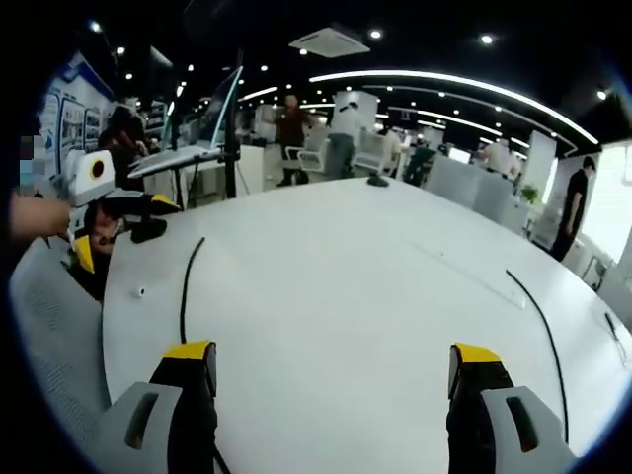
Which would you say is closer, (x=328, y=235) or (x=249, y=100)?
(x=328, y=235)

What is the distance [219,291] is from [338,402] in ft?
0.677

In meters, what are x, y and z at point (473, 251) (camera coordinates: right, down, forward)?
(0.387, 0.014, 0.443)

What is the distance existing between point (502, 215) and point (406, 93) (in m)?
5.485

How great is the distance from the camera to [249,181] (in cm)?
190.6

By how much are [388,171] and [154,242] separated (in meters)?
3.147

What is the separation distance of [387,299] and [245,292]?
0.653 ft

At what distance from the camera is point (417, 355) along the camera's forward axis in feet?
0.667

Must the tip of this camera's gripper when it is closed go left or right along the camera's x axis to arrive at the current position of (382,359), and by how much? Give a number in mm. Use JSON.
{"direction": "right", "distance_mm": 60}

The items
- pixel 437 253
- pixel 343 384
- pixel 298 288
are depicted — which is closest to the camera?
pixel 343 384

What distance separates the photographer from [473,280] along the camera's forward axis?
33.5 cm

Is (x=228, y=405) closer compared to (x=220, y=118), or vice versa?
(x=228, y=405)

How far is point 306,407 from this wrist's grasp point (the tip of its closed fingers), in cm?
9.0

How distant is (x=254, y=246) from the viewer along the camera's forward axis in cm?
36.7

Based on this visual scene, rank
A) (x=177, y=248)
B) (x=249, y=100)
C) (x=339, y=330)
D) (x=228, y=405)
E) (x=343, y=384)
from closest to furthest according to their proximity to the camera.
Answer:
1. (x=228, y=405)
2. (x=343, y=384)
3. (x=339, y=330)
4. (x=177, y=248)
5. (x=249, y=100)

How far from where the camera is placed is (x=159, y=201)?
0.225m

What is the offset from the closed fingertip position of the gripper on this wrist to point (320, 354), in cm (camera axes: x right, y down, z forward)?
(-0.8, 5.4, 7.7)

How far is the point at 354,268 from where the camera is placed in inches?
13.43

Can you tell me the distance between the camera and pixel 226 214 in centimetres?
47.1

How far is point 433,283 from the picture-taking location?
32.1 cm

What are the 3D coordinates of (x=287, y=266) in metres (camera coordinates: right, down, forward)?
(-0.057, 0.032, 0.328)

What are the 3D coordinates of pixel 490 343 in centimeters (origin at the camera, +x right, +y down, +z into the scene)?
(24.0, 14.1, 20.7)

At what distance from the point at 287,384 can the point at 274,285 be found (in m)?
0.146

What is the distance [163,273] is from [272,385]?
10.02 inches

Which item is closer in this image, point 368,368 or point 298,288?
point 368,368

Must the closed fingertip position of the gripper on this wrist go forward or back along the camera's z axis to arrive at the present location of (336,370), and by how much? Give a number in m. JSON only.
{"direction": "forward", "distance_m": 0.061}

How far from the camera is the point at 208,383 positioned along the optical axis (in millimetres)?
67
